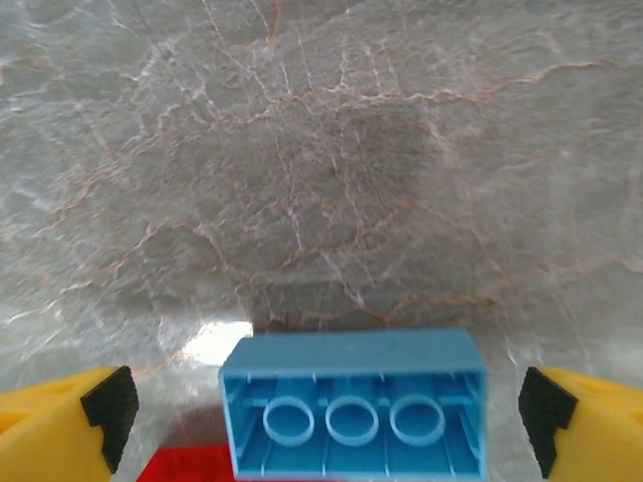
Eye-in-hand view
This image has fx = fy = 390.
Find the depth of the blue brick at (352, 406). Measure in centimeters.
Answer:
10.0 cm
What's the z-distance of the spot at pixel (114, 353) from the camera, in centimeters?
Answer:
12.5 cm
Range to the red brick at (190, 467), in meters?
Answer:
0.123 m
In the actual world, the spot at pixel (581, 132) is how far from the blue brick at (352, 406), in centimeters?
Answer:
8.9 cm
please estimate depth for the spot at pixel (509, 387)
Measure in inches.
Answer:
4.5 in
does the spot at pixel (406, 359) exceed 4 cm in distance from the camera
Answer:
yes
